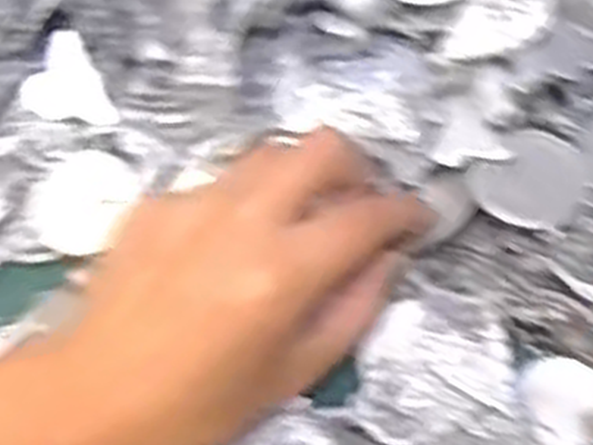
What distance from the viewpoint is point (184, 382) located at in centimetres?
34.7

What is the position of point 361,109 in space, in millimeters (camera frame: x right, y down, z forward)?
(22, -39, 393)

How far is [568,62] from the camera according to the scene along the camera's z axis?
373 mm

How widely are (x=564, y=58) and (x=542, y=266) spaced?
0.230 feet

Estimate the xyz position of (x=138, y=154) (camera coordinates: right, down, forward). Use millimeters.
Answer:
(-55, -25, 426)

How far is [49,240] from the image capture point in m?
0.439

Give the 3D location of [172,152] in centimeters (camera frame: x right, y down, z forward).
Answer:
(-4.4, -2.6, 42.9)

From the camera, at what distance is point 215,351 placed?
34.3cm

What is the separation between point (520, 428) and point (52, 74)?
8.25 inches

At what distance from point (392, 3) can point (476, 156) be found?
0.065 meters

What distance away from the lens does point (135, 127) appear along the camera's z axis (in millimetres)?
433

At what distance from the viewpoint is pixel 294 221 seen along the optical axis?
350mm

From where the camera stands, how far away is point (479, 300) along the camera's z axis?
0.378 metres

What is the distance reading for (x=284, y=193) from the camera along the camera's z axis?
350mm

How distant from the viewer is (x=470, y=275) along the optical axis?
0.392 meters
